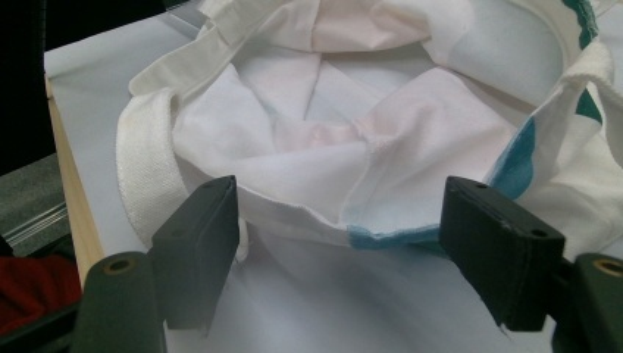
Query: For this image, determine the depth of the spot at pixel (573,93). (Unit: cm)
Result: 12.6cm
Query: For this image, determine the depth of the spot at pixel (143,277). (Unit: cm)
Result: 6.2cm
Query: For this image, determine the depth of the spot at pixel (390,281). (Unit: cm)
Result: 15.9cm
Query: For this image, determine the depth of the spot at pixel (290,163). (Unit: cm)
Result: 16.0cm
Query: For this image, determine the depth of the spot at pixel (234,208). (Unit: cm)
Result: 9.8cm
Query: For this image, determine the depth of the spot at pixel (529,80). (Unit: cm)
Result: 18.8cm
